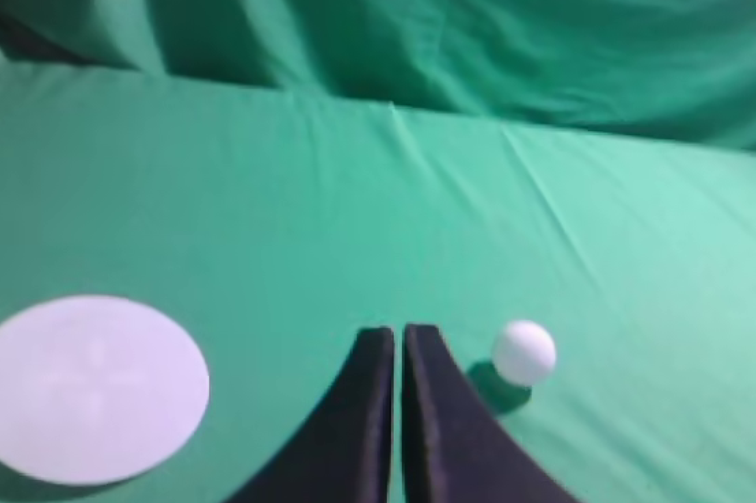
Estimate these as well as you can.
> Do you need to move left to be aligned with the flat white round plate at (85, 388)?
Yes
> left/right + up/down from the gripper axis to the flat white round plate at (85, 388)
16.1 centimetres to the left, then 14.4 centimetres down
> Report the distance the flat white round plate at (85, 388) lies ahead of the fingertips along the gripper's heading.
18.9 centimetres
